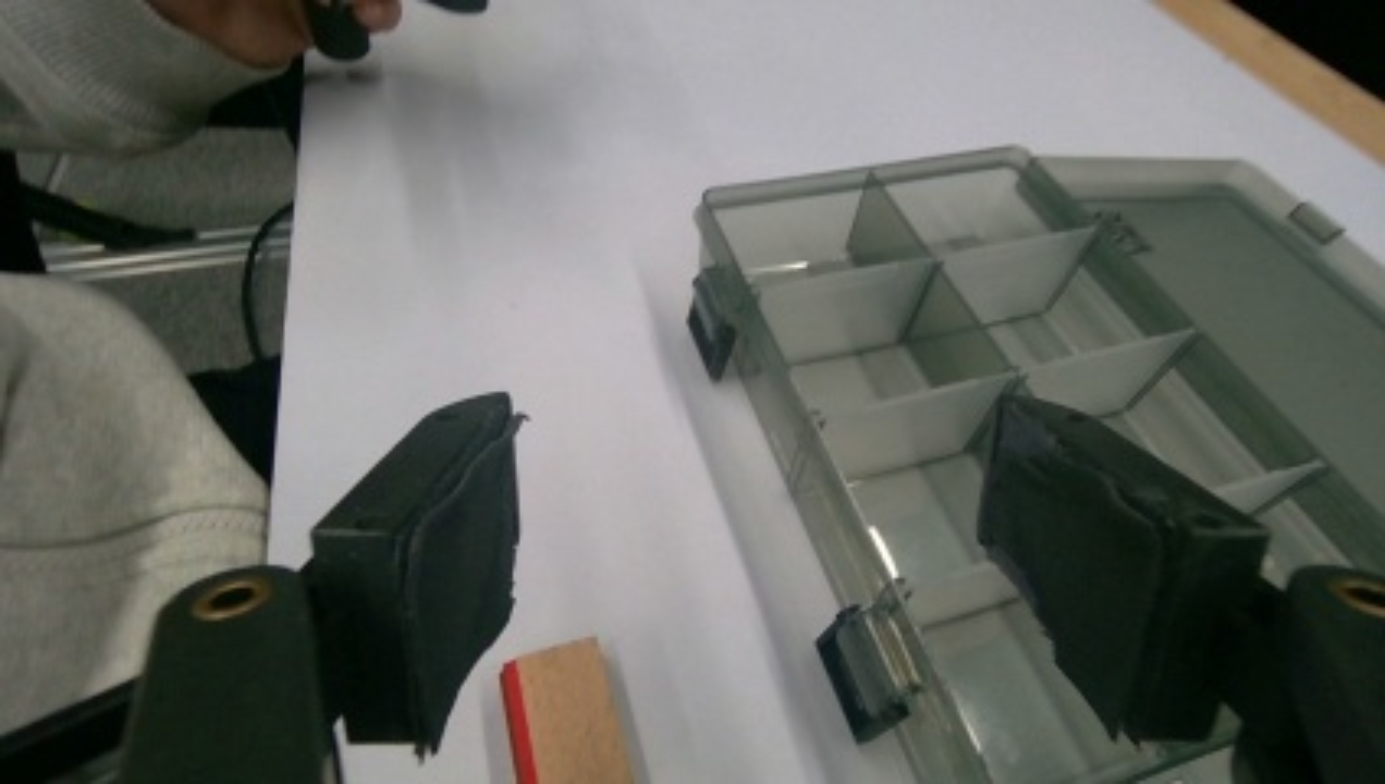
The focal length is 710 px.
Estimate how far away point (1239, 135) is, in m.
0.360
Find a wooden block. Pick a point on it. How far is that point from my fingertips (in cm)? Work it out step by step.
Where the fingertips would meet: at (747, 433), depth: about 11.2 cm
Wooden block: at (556, 687), depth: about 16.7 cm
Ahead = object depth - fingertip depth = 16.7 - 11.2 = 5.5 cm
Right of the fingertips: about -4.0 cm
Down from the fingertips: about 6.3 cm
Total distance = sqrt(ahead^2 + right^2 + down^2) = sqrt(5.5^2 + (-4.0)^2 + 6.3^2) = 9.3 cm
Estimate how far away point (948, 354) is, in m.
0.231
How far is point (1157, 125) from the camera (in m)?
0.362
